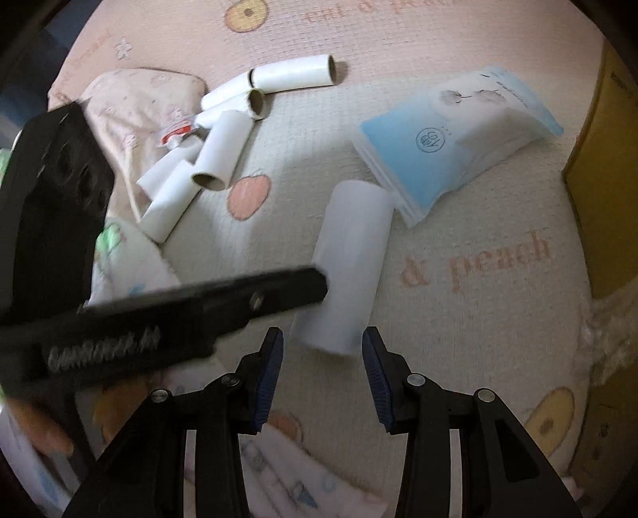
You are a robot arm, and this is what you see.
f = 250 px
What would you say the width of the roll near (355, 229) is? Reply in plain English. Probably around 4.0 centimetres.
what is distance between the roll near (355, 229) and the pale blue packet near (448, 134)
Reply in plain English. Roughly 9.4 centimetres in a straight line.
